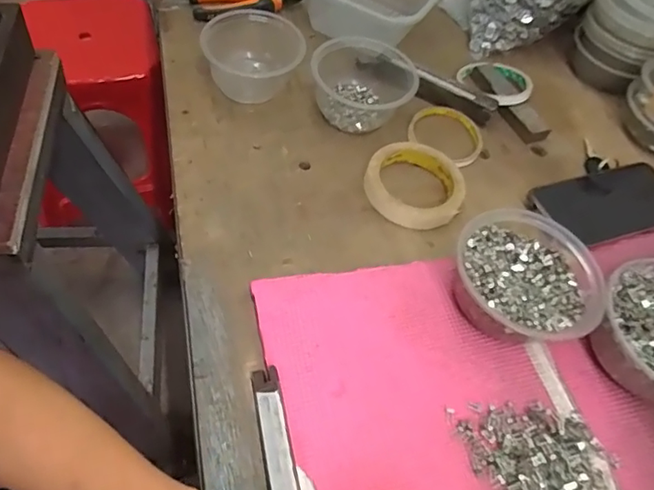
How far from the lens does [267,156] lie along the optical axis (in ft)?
1.826

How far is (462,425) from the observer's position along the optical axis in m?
0.441

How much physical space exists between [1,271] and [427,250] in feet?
1.449

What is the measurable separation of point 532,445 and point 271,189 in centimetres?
30.6

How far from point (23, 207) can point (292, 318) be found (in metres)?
0.313

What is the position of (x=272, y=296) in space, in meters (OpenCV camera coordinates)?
(-0.049, 0.043, 0.463)

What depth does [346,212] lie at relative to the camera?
0.540 m

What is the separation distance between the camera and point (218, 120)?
0.577m

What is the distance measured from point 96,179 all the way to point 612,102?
74.4cm

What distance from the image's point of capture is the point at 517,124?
2.106 feet

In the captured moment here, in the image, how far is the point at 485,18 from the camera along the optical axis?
697 mm

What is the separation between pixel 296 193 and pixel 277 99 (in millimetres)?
133

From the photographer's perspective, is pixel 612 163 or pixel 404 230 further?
pixel 612 163

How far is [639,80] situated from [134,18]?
0.850 m

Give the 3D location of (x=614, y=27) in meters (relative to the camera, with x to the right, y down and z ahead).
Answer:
(0.334, -0.259, 0.650)

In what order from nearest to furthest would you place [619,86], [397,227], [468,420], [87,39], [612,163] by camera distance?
[468,420] < [397,227] < [612,163] < [619,86] < [87,39]

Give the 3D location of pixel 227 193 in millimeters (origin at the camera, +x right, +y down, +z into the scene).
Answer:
(-102, -53, 527)

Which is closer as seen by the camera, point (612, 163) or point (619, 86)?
point (612, 163)

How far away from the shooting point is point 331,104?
1.973 feet

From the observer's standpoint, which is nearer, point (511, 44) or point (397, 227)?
point (397, 227)

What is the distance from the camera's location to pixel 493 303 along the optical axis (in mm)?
446

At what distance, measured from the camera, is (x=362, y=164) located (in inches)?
22.51

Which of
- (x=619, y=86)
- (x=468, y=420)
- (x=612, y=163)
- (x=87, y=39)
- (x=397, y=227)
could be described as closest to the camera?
(x=468, y=420)
